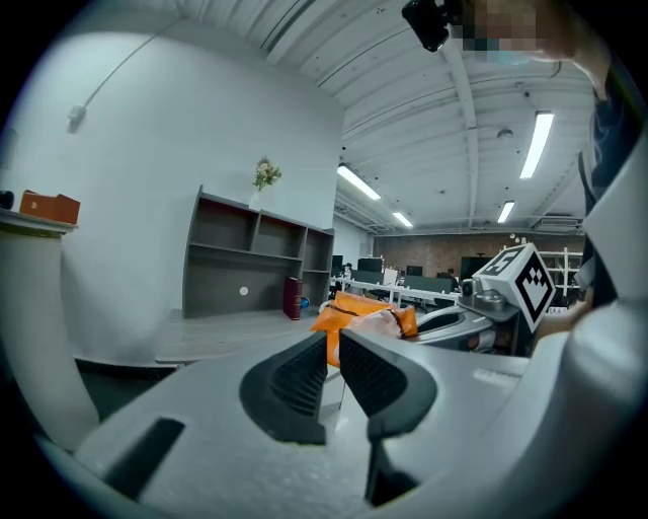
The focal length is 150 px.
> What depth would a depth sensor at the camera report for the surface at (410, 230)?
Depth: 191.7 inches.
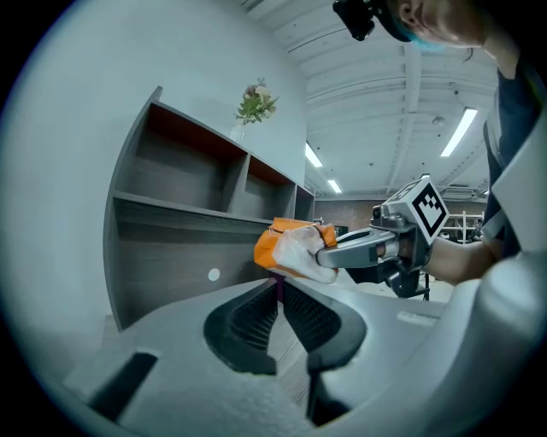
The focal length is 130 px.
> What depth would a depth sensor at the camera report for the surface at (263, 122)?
Depth: 24.2 inches.
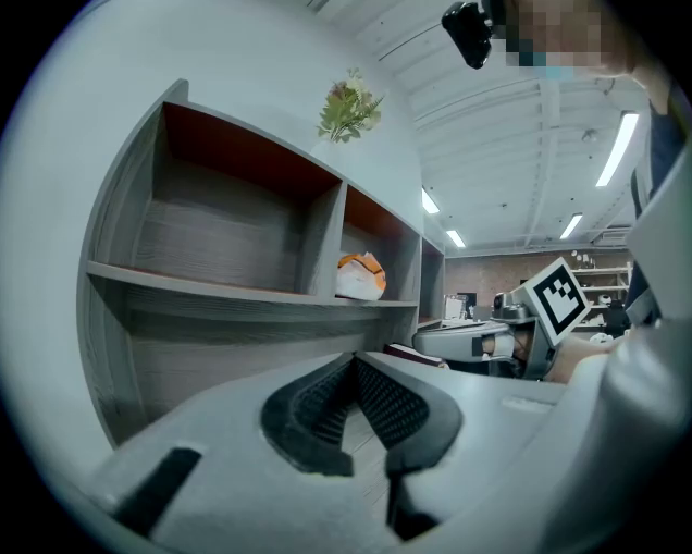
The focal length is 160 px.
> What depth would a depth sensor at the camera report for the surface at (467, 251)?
Depth: 166.2 inches.
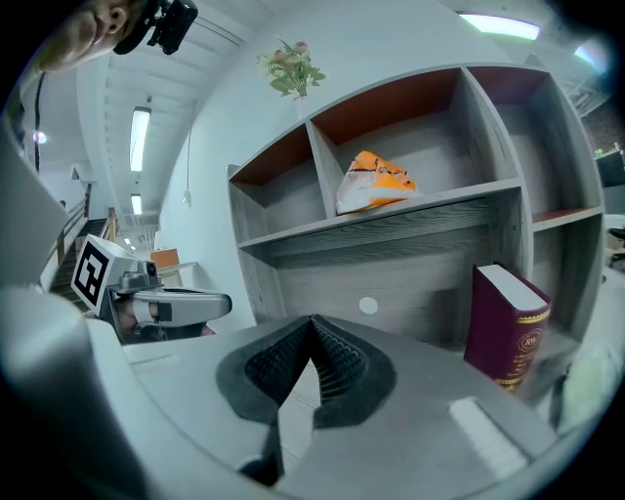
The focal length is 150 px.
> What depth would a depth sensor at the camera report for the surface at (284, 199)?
Depth: 18.1 inches.
